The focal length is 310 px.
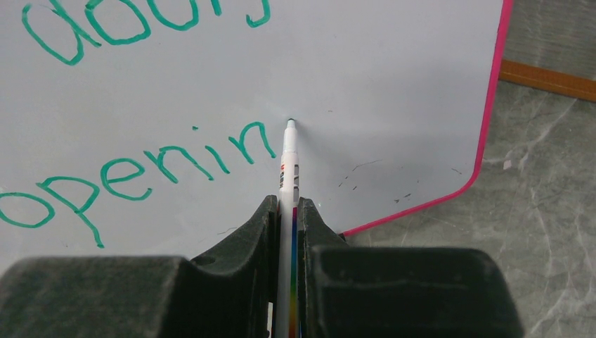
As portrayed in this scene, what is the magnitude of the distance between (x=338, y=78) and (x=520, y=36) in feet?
0.990

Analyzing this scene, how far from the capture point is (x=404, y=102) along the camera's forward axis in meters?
0.191

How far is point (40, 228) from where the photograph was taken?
0.200 m

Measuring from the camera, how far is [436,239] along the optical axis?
295mm

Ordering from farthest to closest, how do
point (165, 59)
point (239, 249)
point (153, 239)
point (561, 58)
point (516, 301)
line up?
1. point (561, 58)
2. point (516, 301)
3. point (153, 239)
4. point (165, 59)
5. point (239, 249)

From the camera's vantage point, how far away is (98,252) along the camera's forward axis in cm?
22.3

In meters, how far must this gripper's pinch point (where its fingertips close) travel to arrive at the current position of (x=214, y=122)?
0.070

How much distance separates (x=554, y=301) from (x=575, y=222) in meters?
0.080

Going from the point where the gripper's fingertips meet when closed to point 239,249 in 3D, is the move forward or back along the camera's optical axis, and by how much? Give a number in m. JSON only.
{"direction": "back", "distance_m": 0.061}

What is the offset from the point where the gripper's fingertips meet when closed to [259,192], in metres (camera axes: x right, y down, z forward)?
(-0.026, -0.001, 0.067)

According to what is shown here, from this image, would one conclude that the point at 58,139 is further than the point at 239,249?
Yes

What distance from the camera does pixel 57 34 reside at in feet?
0.441

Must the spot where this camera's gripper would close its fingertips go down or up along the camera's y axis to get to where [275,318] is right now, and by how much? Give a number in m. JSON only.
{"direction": "down", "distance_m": 0.032}

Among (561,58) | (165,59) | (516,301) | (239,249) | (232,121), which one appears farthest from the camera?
(561,58)

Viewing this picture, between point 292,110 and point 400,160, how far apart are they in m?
0.091

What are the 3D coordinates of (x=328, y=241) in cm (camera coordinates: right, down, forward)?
(0.8, 2.2, 9.3)

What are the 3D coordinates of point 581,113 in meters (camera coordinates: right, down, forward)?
(0.297, -0.057, 0.322)

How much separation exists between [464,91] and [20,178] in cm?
27.4

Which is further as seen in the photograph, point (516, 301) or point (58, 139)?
point (516, 301)

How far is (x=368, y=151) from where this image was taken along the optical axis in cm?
21.1

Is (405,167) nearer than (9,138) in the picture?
No

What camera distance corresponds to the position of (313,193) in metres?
0.227

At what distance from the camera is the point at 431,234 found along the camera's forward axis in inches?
11.65

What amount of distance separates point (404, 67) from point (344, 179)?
8.7 centimetres

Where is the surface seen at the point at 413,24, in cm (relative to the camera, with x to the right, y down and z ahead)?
(5.8, -7.6, 16.1)

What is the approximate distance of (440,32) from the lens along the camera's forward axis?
16.6cm

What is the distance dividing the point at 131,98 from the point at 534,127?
371 mm
